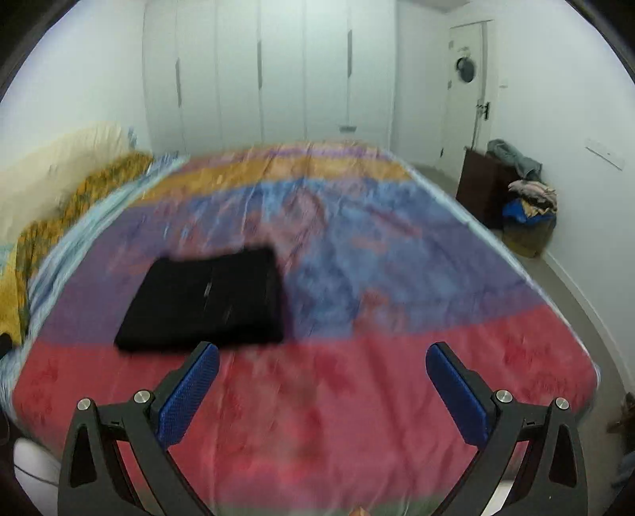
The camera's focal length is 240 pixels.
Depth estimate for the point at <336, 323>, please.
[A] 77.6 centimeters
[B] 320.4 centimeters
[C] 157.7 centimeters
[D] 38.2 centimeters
[D] 38.2 centimeters

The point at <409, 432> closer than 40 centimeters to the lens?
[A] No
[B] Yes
[B] Yes

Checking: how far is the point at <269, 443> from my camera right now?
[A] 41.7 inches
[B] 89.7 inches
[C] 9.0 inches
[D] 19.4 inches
[C] 9.0 inches

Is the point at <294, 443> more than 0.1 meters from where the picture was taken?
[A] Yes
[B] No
[A] Yes

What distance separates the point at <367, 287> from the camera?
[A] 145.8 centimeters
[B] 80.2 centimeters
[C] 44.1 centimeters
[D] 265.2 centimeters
[C] 44.1 centimeters

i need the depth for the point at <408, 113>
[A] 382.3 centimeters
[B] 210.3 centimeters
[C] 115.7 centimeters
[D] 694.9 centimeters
[B] 210.3 centimeters

